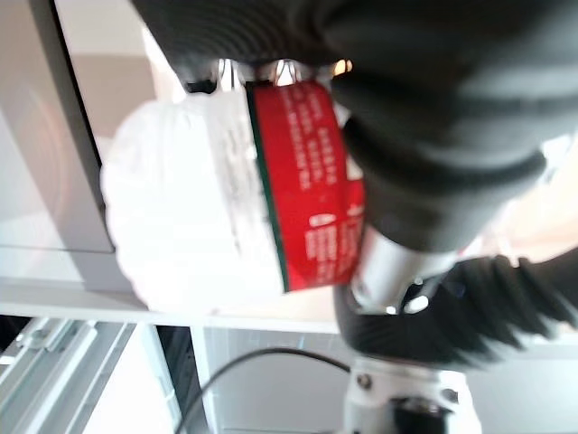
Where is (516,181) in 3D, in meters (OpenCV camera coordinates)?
(0.044, -0.010, 0.056)

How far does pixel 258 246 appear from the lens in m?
0.080

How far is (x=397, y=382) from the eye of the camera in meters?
0.113

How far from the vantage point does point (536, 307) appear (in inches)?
4.13

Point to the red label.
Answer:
(306, 182)

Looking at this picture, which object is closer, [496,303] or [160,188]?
[160,188]

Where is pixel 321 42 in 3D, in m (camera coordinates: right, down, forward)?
(0.006, -0.042, 0.062)

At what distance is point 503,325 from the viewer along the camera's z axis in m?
0.109

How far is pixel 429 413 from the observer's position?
105 mm

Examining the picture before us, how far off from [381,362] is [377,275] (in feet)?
0.162

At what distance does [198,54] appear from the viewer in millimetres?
76

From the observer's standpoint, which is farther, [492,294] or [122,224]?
[492,294]

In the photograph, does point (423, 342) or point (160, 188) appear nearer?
point (160, 188)

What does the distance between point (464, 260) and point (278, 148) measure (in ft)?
0.332

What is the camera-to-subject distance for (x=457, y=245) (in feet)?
0.234

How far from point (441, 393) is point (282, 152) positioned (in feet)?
0.354

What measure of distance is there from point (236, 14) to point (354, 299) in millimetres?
92

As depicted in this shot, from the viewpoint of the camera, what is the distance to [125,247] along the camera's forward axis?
7.9 cm
